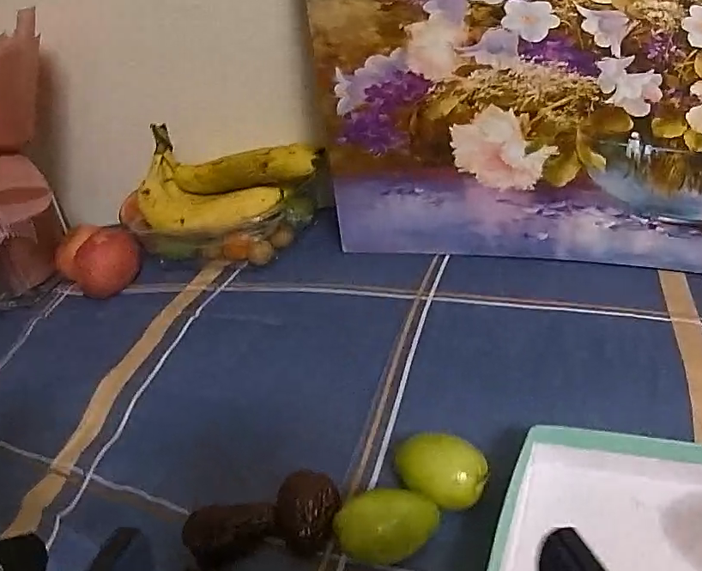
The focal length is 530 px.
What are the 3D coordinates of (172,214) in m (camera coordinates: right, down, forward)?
(-0.179, -0.077, 0.513)

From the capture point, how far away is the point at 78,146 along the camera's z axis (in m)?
0.635

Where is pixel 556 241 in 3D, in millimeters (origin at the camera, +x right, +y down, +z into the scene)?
(174, -42, 426)

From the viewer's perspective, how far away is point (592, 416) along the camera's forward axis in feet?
0.932

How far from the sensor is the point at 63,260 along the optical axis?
55.0 cm

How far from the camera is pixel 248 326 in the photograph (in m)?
0.424

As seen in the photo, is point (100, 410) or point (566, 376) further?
point (100, 410)

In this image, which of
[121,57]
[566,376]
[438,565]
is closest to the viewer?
[438,565]

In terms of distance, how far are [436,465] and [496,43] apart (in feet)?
1.060

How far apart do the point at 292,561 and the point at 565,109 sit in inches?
14.83

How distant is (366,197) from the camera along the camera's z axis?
473 mm

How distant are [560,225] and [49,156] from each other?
66.4 centimetres

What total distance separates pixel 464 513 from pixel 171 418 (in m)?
0.216

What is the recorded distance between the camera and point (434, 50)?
399mm

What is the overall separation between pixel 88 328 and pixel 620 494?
484 millimetres

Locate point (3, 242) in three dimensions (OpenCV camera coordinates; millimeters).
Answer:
(-381, -66, 494)

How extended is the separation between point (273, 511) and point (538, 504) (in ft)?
0.470

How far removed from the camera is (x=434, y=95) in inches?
16.34

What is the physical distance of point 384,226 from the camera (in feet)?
1.566

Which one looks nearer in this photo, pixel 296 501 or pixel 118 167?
pixel 296 501

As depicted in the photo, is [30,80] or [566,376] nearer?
[566,376]

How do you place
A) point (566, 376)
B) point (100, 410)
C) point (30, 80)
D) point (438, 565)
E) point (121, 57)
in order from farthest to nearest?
point (121, 57) > point (30, 80) > point (100, 410) > point (566, 376) > point (438, 565)

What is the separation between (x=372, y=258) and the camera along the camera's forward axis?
48.3cm
